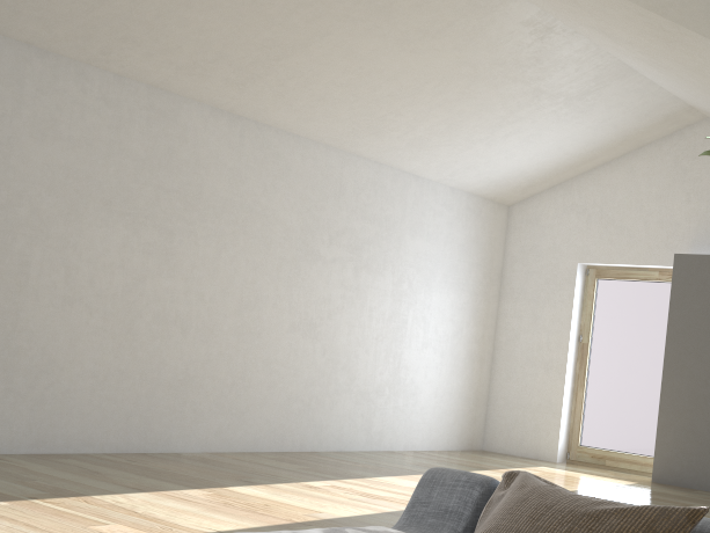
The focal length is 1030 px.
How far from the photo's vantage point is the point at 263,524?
18.0 ft

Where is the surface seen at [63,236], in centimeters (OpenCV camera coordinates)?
(-202, -20, 766)

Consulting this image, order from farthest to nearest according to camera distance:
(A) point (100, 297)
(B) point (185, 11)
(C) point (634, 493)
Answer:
(C) point (634, 493), (A) point (100, 297), (B) point (185, 11)

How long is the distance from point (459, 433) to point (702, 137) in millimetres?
4049

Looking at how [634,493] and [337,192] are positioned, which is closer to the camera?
[634,493]

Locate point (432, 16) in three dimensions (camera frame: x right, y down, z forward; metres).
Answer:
(0.58, -1.85, 7.71)

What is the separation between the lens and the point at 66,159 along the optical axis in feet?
25.1

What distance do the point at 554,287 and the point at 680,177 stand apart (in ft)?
6.00

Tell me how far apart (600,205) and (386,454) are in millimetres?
3502

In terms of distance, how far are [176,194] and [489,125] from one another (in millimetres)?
2979

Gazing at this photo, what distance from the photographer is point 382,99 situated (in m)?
8.81

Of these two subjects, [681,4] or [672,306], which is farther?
[672,306]

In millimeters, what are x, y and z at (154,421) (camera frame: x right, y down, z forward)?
(-1528, 1201, 8243)

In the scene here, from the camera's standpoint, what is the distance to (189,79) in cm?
812

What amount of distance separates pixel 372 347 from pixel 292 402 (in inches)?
43.6

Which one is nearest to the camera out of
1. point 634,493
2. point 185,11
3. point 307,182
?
point 185,11

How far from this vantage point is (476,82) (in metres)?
8.75

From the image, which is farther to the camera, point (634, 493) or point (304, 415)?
point (304, 415)

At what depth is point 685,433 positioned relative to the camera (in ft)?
30.9

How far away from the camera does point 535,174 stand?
1081 cm

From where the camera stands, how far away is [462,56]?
830 cm

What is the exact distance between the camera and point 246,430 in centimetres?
890

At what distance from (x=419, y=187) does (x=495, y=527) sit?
8.42 meters
